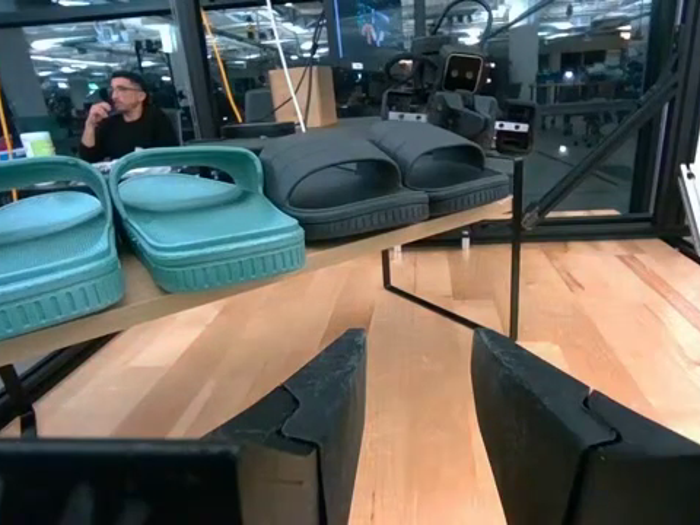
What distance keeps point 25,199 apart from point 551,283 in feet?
1.812

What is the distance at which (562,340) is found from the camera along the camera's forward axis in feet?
1.509

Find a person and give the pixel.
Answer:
[127,117]

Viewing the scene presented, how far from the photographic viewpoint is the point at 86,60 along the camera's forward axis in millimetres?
3422

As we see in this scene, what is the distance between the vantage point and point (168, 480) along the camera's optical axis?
3.5cm

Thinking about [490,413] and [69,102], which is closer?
[490,413]

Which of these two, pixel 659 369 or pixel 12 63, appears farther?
pixel 12 63

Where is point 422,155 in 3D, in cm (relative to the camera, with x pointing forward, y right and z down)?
(34.4, 5.3, -7.8)

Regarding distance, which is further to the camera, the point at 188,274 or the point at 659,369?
the point at 659,369

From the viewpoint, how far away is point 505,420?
8.2 cm

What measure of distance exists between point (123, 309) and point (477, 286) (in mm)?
452

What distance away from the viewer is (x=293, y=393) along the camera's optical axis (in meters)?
0.072

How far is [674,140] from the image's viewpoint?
65.4 cm

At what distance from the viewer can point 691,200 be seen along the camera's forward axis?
2.111 feet

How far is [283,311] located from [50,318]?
388 millimetres

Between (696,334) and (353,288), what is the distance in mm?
390

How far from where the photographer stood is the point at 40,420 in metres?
0.419

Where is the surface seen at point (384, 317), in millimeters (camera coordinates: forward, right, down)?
(546, 40, 63)
